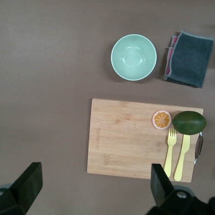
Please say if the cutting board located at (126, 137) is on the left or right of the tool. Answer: Right
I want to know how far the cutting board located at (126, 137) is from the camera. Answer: 22.1 inches
